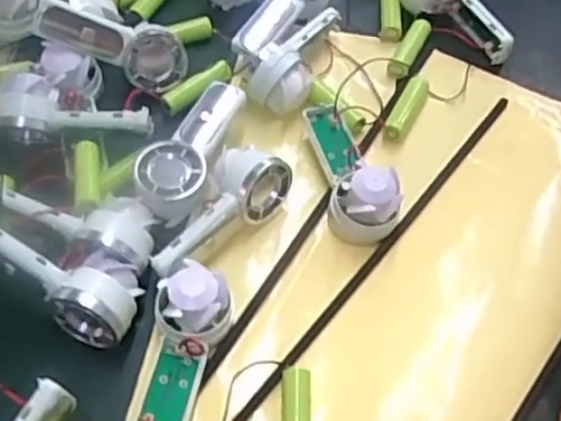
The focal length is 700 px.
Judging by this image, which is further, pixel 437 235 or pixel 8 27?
pixel 8 27

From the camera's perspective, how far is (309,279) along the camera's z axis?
1.274 feet

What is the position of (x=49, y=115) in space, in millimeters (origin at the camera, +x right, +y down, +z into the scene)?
(-131, -54, 395)

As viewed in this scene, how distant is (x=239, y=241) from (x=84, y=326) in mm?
95

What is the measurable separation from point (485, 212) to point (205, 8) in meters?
0.25

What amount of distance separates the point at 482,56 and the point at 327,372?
0.834 ft

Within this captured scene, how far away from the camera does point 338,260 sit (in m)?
0.41

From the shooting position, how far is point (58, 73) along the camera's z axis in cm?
41.4

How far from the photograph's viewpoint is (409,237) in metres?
0.40

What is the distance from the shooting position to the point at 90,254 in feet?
1.16

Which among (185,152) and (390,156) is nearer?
(185,152)

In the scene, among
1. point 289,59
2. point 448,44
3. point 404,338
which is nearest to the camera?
point 404,338

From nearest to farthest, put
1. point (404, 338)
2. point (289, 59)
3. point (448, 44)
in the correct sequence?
1. point (404, 338)
2. point (289, 59)
3. point (448, 44)

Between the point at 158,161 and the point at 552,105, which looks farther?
the point at 552,105

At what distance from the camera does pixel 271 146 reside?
0.46 m

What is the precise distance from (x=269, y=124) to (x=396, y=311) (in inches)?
5.82

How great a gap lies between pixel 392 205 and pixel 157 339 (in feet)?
0.47

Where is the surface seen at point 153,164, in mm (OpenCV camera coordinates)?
(-69, -25, 380)

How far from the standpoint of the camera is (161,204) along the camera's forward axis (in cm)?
37.4

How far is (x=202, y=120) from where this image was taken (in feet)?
1.32

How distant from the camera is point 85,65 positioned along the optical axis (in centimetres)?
42.5

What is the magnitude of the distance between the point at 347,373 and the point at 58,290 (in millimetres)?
151

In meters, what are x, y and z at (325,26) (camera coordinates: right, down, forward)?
(0.030, -0.123, 0.467)
